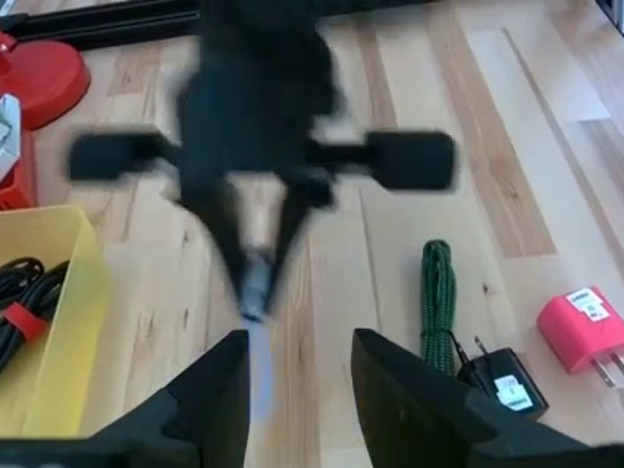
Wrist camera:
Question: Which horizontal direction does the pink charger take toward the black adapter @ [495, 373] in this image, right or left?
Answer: Left.

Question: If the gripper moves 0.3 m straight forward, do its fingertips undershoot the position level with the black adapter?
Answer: No.

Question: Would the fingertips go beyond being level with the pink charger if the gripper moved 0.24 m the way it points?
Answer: Yes.

